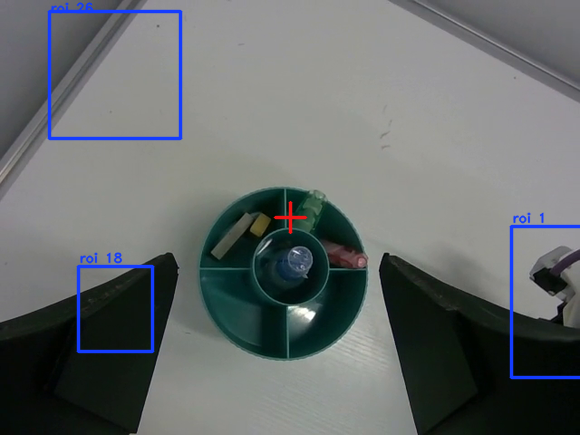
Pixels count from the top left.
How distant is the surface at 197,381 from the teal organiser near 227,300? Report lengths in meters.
approx. 0.085 m
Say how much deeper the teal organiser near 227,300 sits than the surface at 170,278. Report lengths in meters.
approx. 0.236 m
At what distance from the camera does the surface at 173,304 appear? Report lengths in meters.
approx. 0.371 m
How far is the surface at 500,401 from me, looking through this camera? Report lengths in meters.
approx. 0.066 m
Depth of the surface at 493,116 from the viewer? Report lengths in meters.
approx. 0.527 m
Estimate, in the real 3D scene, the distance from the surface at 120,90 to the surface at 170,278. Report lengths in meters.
approx. 0.367 m
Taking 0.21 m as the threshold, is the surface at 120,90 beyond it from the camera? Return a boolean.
true
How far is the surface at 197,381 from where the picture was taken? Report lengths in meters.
approx. 0.357 m
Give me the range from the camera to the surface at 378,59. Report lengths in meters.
approx. 0.512 m
